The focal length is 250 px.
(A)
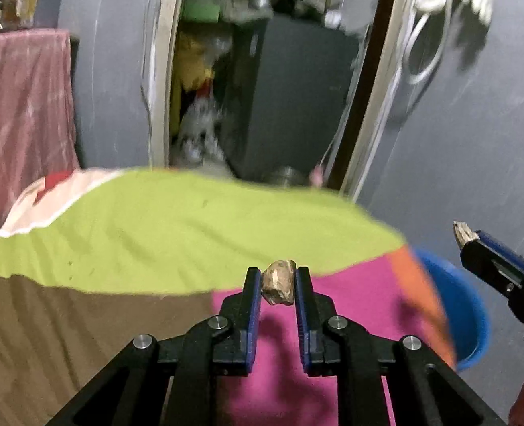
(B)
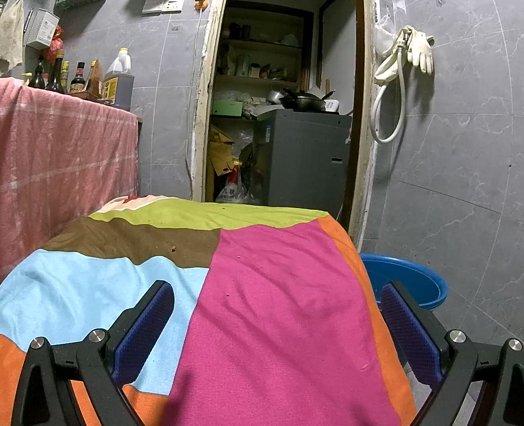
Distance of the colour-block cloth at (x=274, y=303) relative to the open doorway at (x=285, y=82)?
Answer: About 2230 mm
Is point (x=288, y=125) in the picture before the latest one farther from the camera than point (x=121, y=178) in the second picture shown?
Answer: Yep
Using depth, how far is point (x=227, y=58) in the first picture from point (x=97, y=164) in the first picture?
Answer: About 1071 mm
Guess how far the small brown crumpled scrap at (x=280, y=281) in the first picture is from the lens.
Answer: About 111 mm
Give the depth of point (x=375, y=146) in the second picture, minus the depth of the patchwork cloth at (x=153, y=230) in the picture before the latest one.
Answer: 769 mm
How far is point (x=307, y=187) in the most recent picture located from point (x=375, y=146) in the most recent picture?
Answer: About 488 mm
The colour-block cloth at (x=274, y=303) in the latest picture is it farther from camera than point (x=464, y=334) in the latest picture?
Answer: Yep
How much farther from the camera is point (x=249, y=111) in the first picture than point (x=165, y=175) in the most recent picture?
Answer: 139 mm
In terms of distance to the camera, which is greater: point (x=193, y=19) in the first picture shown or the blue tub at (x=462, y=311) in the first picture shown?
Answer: Point (x=193, y=19) in the first picture shown
